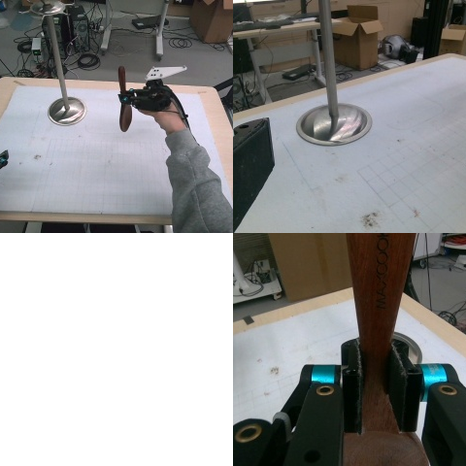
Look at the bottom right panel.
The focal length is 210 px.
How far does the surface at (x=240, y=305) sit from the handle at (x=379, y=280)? Roughly 2179 millimeters.
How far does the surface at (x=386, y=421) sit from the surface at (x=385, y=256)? Roughly 76 millimeters.
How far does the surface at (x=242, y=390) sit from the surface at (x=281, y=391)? Roughly 77 millimeters.
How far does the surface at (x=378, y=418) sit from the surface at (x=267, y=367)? Roughly 368 millimeters.
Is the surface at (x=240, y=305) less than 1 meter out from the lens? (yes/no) No.
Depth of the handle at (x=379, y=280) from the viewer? 68 millimeters from the camera.
